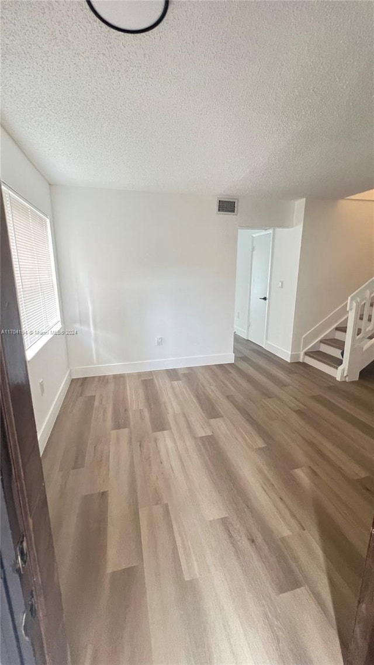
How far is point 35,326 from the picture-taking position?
232 cm

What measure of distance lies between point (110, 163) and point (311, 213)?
9.36ft

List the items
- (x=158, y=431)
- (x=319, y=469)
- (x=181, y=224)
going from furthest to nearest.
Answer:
(x=181, y=224) > (x=158, y=431) > (x=319, y=469)

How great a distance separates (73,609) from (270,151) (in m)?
3.11

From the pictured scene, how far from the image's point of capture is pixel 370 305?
4340 millimetres

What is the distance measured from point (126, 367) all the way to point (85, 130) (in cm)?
274

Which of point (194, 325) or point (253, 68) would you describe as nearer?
point (253, 68)

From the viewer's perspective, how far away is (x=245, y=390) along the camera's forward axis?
128 inches

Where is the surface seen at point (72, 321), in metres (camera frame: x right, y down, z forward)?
(-1.52, -0.15, 3.43)

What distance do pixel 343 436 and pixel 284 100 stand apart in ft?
8.54

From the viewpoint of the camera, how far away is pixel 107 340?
11.8 ft

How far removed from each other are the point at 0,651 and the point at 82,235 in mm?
3434

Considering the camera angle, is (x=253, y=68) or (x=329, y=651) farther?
(x=253, y=68)

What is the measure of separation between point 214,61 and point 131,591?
2504 millimetres

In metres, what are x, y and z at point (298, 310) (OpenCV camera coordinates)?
(1.73, -0.35, 4.03)

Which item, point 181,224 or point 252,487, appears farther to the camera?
point 181,224

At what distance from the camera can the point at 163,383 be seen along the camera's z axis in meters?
3.43

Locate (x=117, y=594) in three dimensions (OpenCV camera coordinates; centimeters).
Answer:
(-32, 122, 121)

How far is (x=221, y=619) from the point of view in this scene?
1.13 m

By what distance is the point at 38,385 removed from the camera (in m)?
2.24

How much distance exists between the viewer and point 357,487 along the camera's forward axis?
1822 millimetres

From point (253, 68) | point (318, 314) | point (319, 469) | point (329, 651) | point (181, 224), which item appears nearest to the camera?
point (329, 651)

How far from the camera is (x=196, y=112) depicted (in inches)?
62.5
